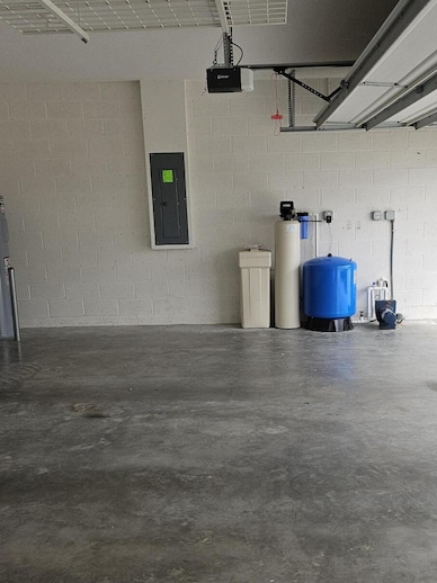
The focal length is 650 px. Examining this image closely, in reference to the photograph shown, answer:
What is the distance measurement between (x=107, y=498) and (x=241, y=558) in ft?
3.24

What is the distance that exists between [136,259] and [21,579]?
5.85 metres

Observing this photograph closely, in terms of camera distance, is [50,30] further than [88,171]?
No

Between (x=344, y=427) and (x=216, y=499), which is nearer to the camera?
(x=216, y=499)

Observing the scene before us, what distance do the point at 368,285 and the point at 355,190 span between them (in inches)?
46.5

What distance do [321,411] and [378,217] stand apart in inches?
153

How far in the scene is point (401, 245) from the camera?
8048mm

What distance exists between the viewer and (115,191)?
27.2ft

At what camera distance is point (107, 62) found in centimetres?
697

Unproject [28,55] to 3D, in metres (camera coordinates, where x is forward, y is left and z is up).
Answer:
(6.62, 1.81, 2.25)

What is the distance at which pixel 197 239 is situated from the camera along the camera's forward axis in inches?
325

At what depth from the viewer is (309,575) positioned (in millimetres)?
2628

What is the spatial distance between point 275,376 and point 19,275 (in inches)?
165

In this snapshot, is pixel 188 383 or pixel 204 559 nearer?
pixel 204 559

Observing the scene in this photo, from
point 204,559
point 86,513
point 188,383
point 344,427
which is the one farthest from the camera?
point 188,383

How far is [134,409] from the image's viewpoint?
5.01 meters

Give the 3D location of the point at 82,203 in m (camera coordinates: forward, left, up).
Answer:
(8.34, 1.68, 1.08)

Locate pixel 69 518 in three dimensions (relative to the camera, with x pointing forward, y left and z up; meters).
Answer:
(3.28, 0.76, -1.16)

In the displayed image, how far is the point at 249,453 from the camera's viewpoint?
402cm

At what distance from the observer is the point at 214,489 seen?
3.52 metres

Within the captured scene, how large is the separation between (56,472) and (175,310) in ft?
15.1

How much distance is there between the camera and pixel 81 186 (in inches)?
328

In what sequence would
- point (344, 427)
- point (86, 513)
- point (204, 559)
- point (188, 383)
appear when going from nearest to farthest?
1. point (204, 559)
2. point (86, 513)
3. point (344, 427)
4. point (188, 383)
